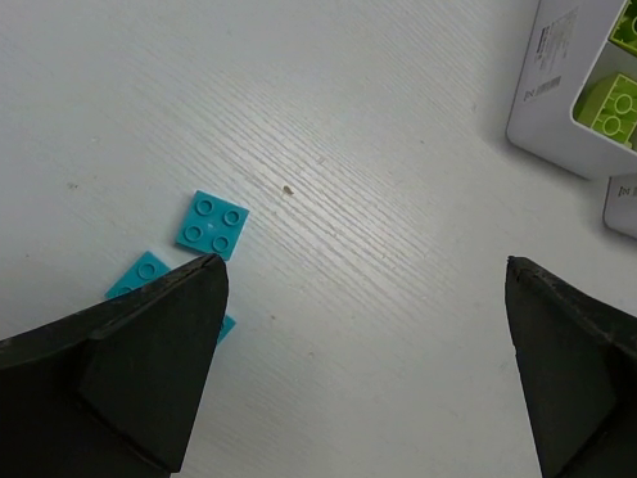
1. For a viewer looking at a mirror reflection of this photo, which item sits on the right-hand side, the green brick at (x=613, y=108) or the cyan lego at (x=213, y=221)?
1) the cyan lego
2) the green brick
1
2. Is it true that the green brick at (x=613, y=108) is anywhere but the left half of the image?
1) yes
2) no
1
